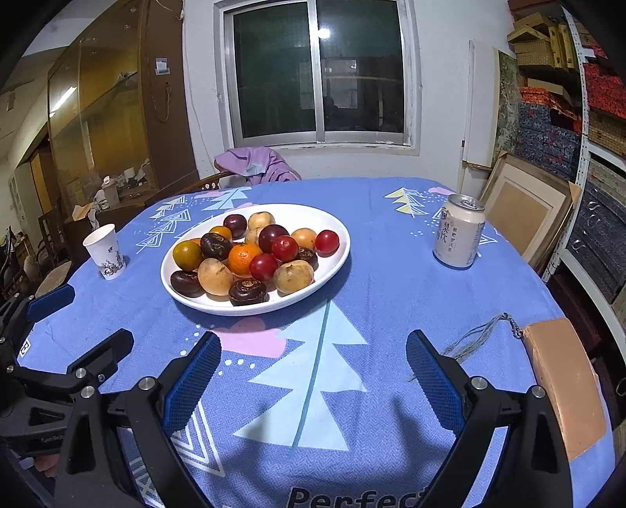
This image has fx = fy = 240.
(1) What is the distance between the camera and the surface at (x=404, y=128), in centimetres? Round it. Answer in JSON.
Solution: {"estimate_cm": 123}
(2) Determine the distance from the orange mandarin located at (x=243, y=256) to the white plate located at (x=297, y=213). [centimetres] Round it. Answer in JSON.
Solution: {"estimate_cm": 15}
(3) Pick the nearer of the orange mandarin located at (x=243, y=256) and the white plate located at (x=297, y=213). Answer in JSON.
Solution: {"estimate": "orange mandarin"}
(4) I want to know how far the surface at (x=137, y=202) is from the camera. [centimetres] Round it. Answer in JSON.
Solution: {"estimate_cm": 94}
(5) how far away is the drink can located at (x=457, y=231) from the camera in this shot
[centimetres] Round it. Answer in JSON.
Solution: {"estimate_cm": 27}
